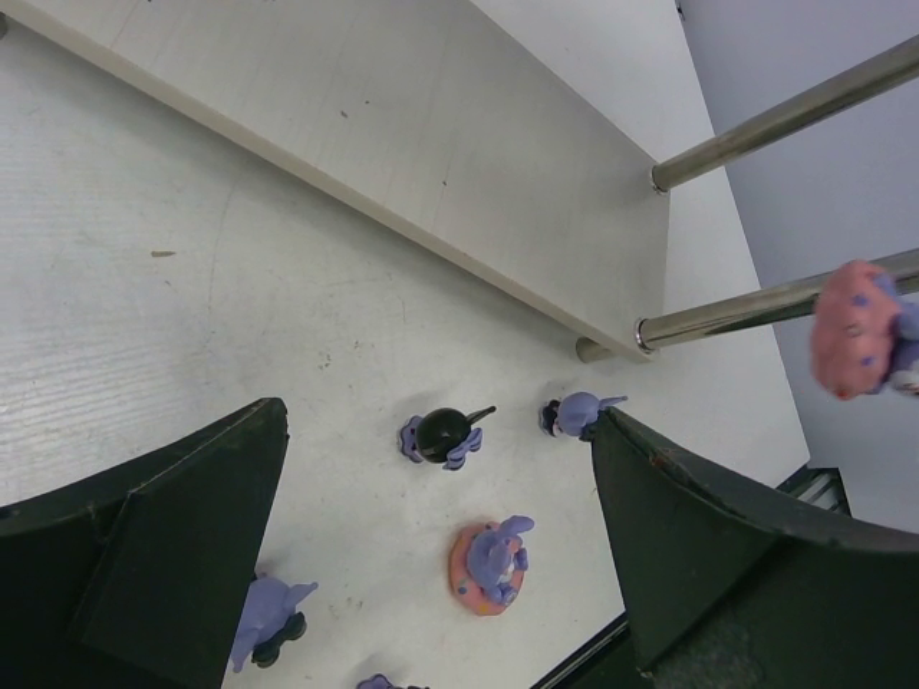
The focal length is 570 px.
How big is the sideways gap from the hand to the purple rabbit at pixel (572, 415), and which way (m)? right: 0.090
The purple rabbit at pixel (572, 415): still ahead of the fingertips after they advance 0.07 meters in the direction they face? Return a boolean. true
